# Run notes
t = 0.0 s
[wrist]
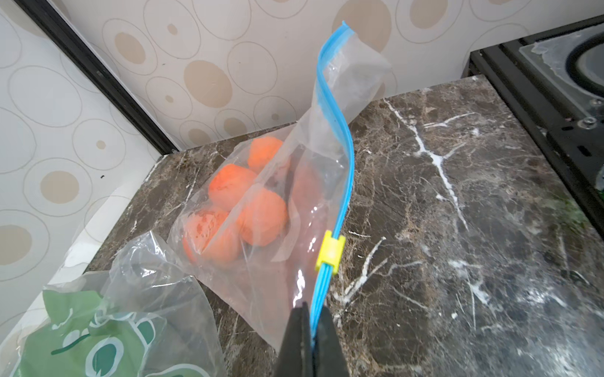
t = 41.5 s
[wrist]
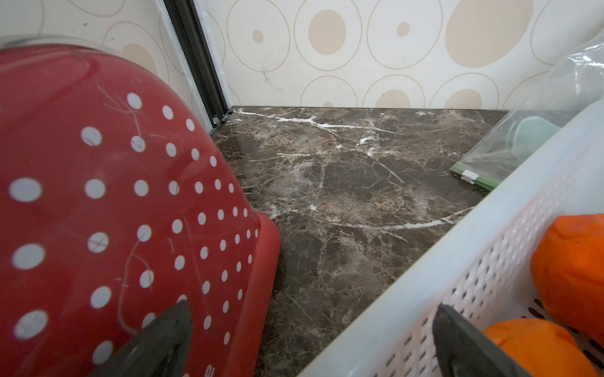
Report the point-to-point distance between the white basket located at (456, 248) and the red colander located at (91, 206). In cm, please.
15.3
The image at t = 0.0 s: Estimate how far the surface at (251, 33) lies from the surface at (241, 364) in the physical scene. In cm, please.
48.0
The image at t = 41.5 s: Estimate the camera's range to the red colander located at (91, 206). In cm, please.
8.3
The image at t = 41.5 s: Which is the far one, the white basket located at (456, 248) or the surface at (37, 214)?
white basket located at (456, 248)
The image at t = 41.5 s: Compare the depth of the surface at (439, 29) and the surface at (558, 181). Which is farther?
surface at (439, 29)
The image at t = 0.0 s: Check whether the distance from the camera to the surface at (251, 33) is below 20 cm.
No.
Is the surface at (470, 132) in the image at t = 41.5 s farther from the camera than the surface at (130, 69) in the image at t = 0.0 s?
No.
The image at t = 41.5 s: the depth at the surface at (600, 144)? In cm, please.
17.6
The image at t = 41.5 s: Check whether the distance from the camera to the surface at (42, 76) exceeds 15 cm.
No.
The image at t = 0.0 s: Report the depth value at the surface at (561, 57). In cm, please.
33.9
